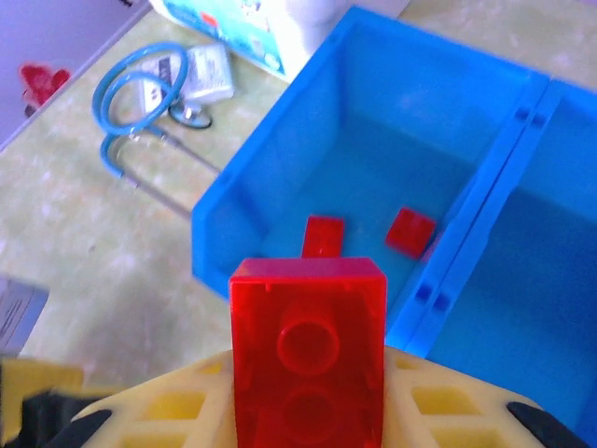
> Give me the depth of the red lego at <308, 350>. No need to be exact. Tell me briefly.
From the viewpoint of this photo, the red lego at <308, 350> is 7 centimetres away.
> Give me the depth of point <173, 185>. No need to be exact. Tell me briefly.
From the viewpoint of this photo, point <173, 185> is 37 centimetres away.
> Give me the depth of point <351, 353>. No need to be exact. Tell me briefly.
From the viewpoint of this photo, point <351, 353> is 7 centimetres away.
> Give me the depth of point <147, 314>. No need to be exact. Tell me briefly.
From the viewpoint of this photo, point <147, 314> is 33 centimetres away.
> Give me the depth of point <288, 41>. No need to be exact. Tell me briefly.
From the viewpoint of this photo, point <288, 41> is 32 centimetres away.
> Give me the depth of point <534, 76>. No need to be exact. Tell me briefly.
From the viewpoint of this photo, point <534, 76> is 24 centimetres away.
